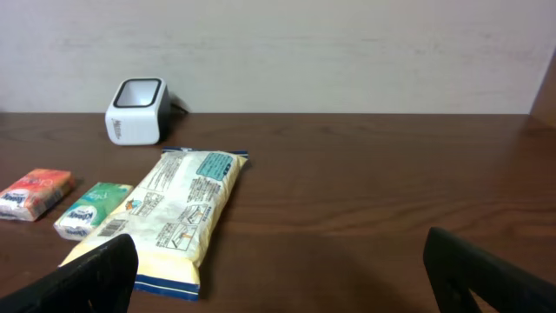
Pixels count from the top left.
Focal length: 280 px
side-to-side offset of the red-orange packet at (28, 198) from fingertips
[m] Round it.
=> left 0.29
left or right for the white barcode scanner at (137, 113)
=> left
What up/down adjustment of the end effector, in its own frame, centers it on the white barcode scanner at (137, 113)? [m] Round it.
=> down 0.06
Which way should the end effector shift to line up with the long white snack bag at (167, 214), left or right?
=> left
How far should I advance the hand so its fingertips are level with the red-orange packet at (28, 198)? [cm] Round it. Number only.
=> 20
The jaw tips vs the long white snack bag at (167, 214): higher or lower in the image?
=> Lower.
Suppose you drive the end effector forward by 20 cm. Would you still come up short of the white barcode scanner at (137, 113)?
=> Yes.
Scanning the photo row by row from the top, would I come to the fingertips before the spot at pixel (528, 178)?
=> No.
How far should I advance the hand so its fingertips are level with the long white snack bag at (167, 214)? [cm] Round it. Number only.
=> 17
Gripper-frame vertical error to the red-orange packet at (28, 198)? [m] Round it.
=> down 0.11
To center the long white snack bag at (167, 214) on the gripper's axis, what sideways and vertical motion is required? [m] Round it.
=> left 0.11, down 0.11
